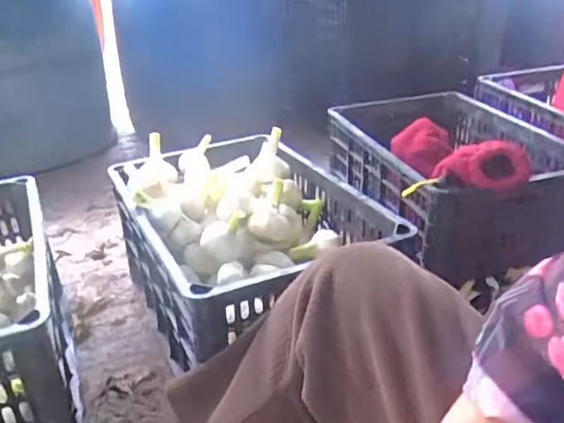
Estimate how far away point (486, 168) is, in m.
0.774
